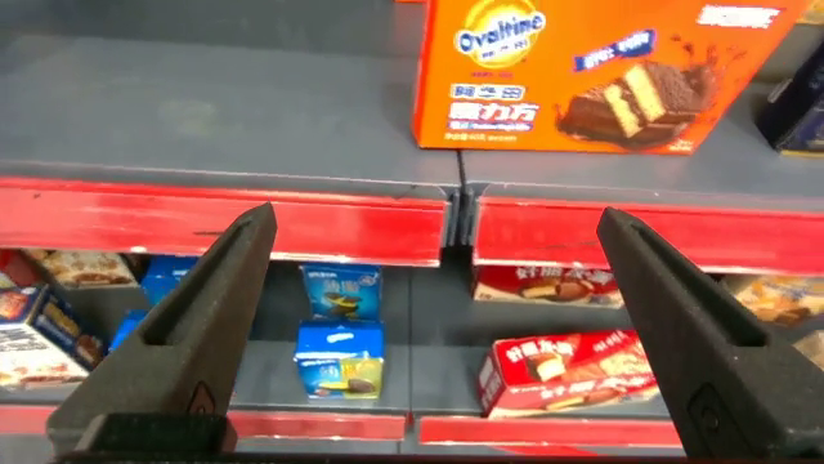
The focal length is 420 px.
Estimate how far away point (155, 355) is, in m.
0.07
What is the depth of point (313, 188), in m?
0.23
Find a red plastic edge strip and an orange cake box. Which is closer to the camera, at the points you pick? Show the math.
Red plastic edge strip: pixel (536, 232), depth ≈ 24.2 cm
Orange cake box: pixel (596, 75), depth ≈ 21.7 cm
Compare the depths: 21.7 < 24.2
Closer to the camera: orange cake box
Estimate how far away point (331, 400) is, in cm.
53.4
